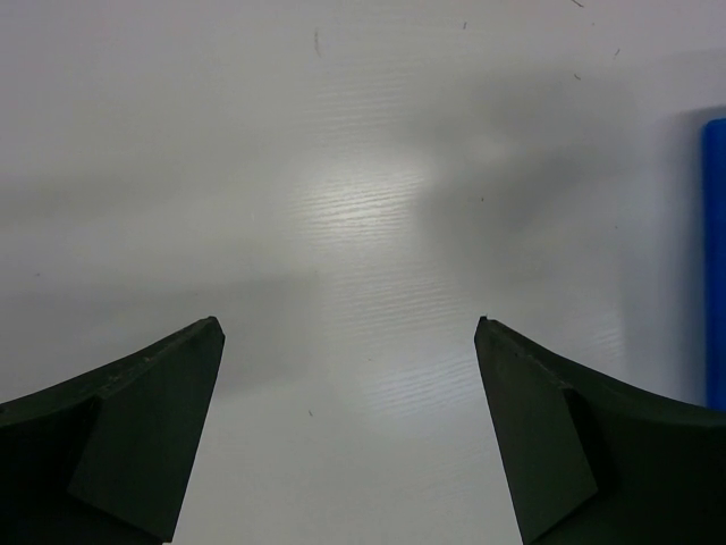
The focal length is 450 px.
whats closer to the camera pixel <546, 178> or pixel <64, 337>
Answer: pixel <64, 337>
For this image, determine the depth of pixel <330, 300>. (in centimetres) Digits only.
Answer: 29.6
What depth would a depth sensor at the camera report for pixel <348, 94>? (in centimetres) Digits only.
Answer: 28.2
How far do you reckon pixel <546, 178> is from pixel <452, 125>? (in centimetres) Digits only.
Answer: 8.5
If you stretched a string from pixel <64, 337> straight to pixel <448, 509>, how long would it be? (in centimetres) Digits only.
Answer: 29.3
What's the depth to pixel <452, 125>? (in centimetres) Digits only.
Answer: 30.4
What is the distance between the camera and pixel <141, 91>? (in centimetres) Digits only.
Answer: 25.1
